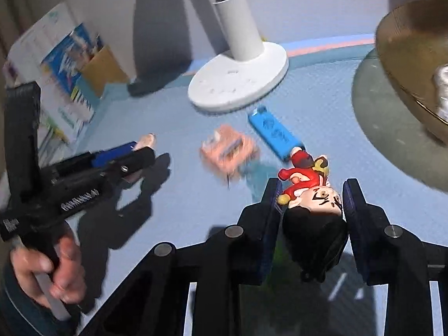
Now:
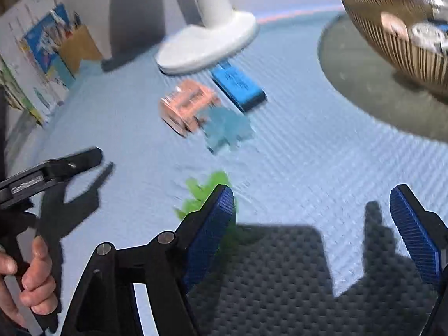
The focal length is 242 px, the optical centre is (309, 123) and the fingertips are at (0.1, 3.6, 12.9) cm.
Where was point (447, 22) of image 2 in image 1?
out of view
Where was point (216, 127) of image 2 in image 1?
[260, 181]
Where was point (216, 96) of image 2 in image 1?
[256, 146]
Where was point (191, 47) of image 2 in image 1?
[224, 85]
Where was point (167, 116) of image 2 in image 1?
[208, 162]
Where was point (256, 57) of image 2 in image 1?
[290, 99]
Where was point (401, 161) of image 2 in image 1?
[429, 218]
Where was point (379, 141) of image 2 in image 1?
[409, 197]
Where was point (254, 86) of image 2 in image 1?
[293, 138]
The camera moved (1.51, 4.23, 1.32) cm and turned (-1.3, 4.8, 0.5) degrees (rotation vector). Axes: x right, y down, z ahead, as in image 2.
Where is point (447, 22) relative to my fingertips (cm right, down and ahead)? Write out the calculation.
Match in image 1: out of view, so can't triangulate
Estimated depth ≈ 25.0 cm
Right of the camera ≈ 17.5 cm
Down from the camera ≈ -12.8 cm
From the fingertips = (right, down, depth) − fingertips = (17.5, -12.8, 25.0) − (0.1, 3.6, 12.9) = (17.4, -16.4, 12.1) cm
Would the fingertips close on that exact spot? no
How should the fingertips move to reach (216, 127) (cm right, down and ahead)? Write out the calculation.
Match in image 1: (260, 181)
Lens distortion: small
Corrected for the turn = (260, 181) rotated by (1.3, -4.8, -0.5) degrees = (239, 177)
Parallax in y = 177 − 127 = 50 px
Pixels from centre = 177 − 123 = 54 px
Depth = (focal length × move down − pixels from centre × move ahead) / parallax = (242 × 4.23 − 54 × 1.32) / 50 = (1023.66 − 71.28) / 50 = 952.38 / 50 = 19.0 cm
Right of the camera ≈ -7.6 cm
Down from the camera ≈ 0.4 cm
From the fingertips = (right, down, depth) − fingertips = (-7.6, 0.4, 19.0) − (0.1, 3.6, 12.9) = (-7.7, -3.2, 6.1) cm
Would the fingertips close on that exact spot? no
